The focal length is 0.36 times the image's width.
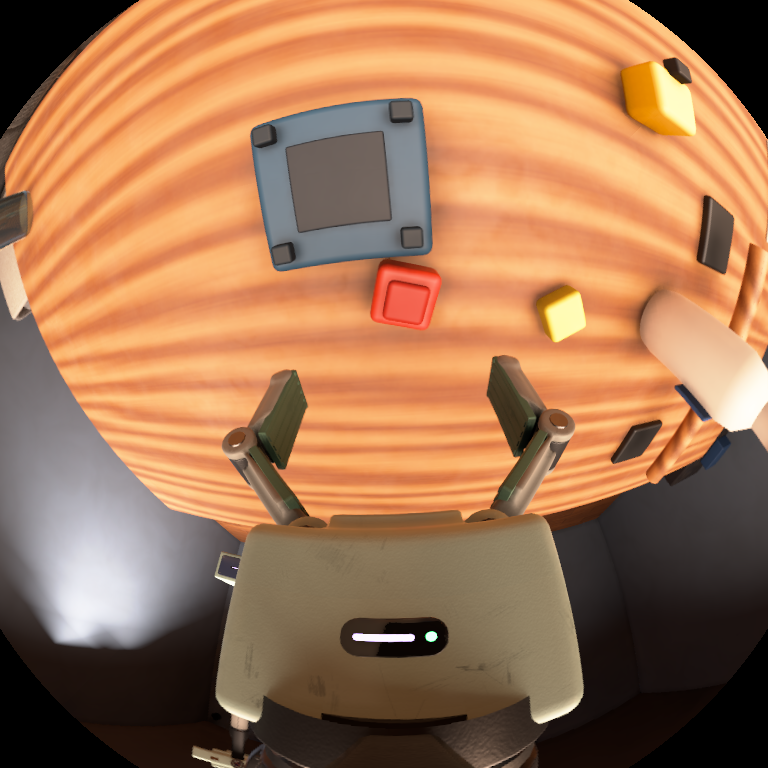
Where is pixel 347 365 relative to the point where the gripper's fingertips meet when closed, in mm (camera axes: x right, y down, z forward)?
(-38, -15, 105)

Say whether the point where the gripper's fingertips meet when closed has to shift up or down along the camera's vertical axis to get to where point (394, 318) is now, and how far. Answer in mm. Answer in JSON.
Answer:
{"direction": "up", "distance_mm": 42}

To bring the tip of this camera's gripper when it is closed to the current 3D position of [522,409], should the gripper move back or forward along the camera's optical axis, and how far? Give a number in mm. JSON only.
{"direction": "back", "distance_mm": 40}

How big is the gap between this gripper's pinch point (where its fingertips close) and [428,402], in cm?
13.7

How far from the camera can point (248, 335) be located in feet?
0.730

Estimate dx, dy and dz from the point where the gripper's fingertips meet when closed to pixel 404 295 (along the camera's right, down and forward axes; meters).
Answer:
(0.007, -0.055, 0.030)

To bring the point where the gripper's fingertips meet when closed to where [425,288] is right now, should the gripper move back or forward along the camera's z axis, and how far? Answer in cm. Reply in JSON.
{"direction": "forward", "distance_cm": 2.9}

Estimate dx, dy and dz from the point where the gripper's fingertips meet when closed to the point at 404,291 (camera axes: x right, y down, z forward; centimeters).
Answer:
(0.7, -5.7, 2.9)

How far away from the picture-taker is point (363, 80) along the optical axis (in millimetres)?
100

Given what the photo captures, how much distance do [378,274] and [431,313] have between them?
0.046 meters

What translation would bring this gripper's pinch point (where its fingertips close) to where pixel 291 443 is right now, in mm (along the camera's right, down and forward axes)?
(-48, 29, -17)

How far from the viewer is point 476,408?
271 mm

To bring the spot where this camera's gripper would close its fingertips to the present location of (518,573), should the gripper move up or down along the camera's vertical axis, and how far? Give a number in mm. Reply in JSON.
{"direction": "down", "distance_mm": 38}

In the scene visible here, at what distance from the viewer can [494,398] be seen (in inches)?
5.02

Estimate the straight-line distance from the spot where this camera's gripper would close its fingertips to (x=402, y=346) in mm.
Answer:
98

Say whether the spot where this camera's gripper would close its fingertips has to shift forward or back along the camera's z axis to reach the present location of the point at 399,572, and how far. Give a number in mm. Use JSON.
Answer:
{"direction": "back", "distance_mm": 92}

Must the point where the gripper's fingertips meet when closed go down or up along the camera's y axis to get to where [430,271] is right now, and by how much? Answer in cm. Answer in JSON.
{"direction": "up", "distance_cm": 7.4}

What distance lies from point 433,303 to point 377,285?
0.040 meters

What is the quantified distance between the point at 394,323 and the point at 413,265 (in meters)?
0.043

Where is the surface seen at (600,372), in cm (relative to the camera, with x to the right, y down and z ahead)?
(24.2, -1.3, 24.0)
